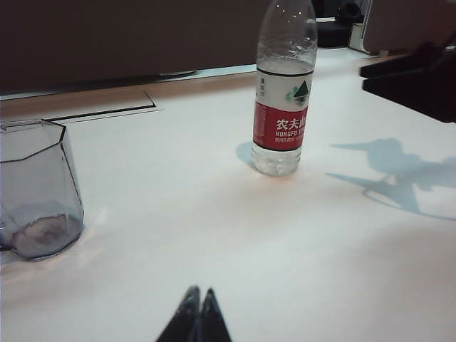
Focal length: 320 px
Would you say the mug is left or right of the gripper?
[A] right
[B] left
[B]
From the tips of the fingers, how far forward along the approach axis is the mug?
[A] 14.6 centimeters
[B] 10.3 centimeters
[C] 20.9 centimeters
[A]
